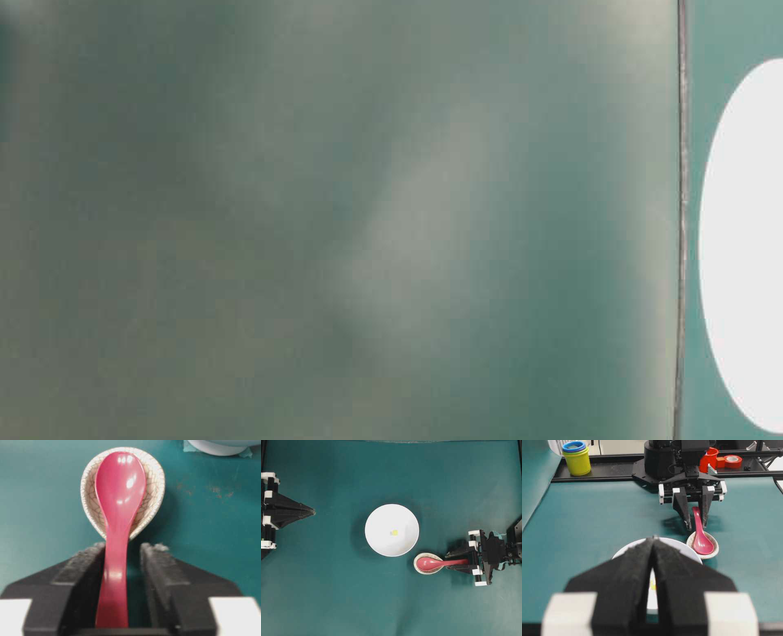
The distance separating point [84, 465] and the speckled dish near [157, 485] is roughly eight centimetres.
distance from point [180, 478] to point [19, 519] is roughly fourteen centimetres
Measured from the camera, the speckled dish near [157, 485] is nineteen centimetres away.
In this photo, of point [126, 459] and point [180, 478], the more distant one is point [180, 478].
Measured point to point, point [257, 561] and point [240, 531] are three centimetres apart.
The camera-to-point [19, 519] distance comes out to twenty-one centimetres.
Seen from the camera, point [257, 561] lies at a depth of nineteen centimetres.
